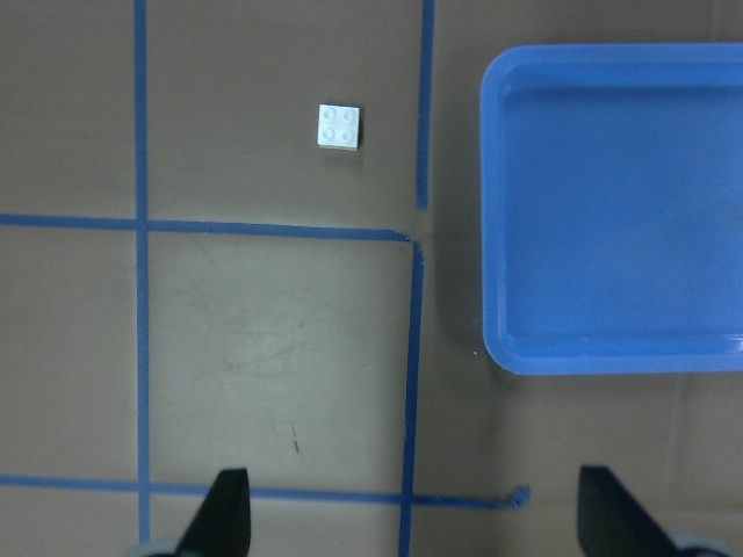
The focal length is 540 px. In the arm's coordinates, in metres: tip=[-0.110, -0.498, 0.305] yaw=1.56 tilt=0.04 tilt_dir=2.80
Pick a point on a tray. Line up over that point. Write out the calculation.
Tray: at (612, 142)
Going straight down, the gripper lands at: (386, 319)
Offset right in the picture ≈ 0.193 m
Offset up in the picture ≈ 0.149 m
Picture right, in the arm's axes = (cos(yaw), sin(yaw)) = (cos(1.56), sin(1.56)) = (0.011, 1.000)
Picture up, in the arm's axes = (-sin(yaw), cos(yaw)) = (-1.000, 0.011)
Move = offset right × picture right + offset up × picture up = 0.193 × (0.011, 1.000) + 0.149 × (-1.000, 0.011) = (-0.147, 0.195) m
Target = tip + move = (-0.110, -0.498) + (-0.147, 0.195) = (-0.257, -0.303) m
Distance to move = √((-0.147)² + 0.195²) = 0.244 m
Lined up before moving (within 0.02 m)? 0.244 ≥ 0.02, so no
